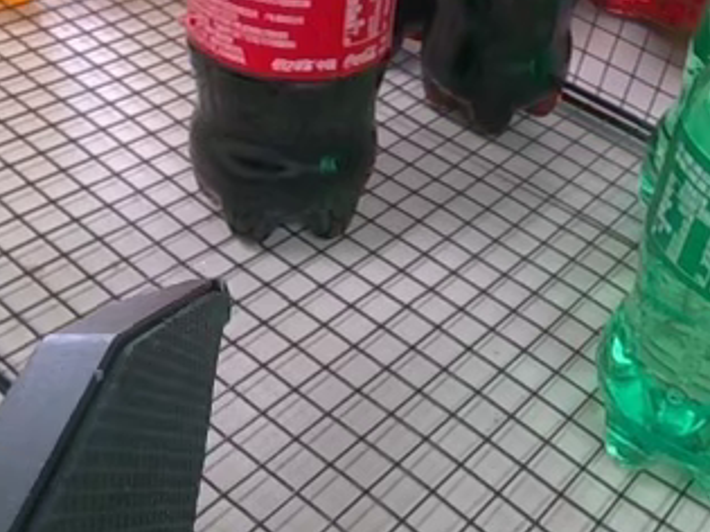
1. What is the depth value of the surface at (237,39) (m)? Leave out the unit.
0.268
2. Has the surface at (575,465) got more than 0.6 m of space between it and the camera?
no
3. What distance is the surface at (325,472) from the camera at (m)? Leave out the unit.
0.252
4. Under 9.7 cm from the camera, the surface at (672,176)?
no
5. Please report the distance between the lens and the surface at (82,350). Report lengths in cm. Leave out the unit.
8.0
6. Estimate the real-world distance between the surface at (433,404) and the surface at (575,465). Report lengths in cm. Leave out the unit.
4.6
